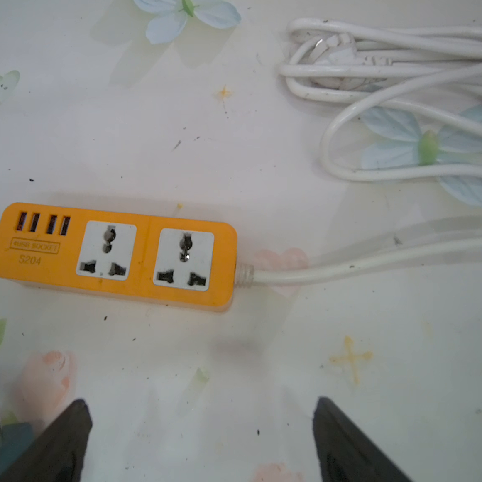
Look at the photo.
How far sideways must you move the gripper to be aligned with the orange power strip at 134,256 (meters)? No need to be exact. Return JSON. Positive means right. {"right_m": -0.04}
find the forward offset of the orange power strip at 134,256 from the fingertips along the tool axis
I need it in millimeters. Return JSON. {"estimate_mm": 90}
